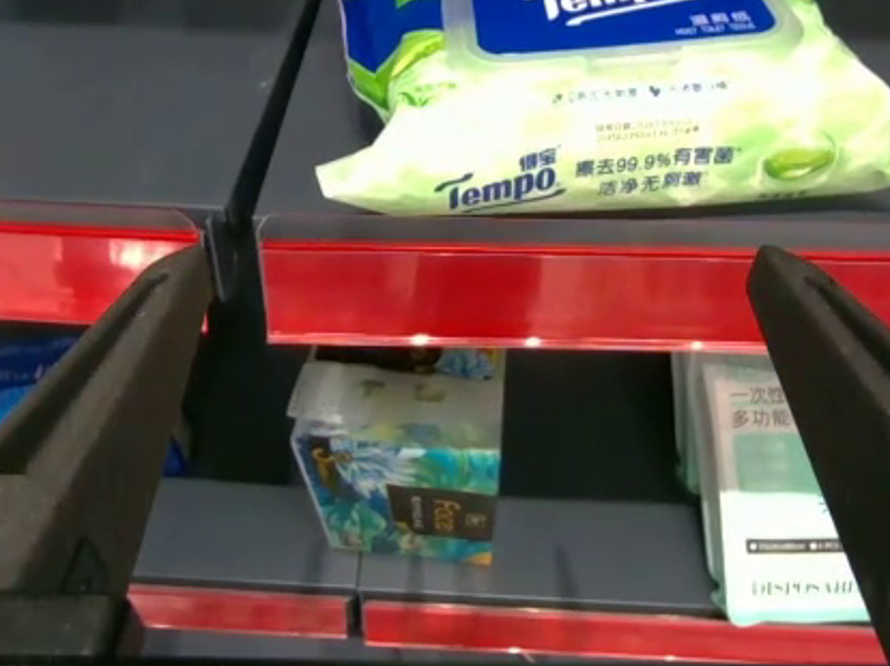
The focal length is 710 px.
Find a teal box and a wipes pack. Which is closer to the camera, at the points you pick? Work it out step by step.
Teal box: at (396, 430), depth ~ 44.7 cm
Wipes pack: at (630, 80), depth ~ 21.5 cm
Comparison: 21.5 < 44.7
Closer to the camera: wipes pack
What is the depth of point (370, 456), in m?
0.46
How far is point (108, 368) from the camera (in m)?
0.09
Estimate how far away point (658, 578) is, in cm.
56.5
